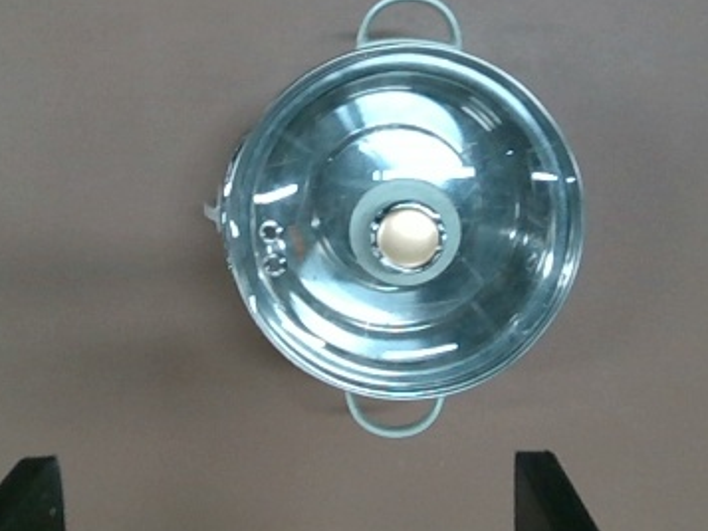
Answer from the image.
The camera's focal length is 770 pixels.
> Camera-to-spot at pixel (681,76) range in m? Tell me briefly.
The depth is 0.629 m.
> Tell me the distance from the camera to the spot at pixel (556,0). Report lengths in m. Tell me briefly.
Looks like 0.617 m.
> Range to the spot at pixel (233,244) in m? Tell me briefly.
Roughly 0.553 m.
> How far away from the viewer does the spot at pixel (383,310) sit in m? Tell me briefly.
About 0.601 m.
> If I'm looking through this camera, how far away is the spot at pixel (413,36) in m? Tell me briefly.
It's 0.620 m away.
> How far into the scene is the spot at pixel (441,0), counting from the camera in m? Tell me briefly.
Its depth is about 0.618 m.
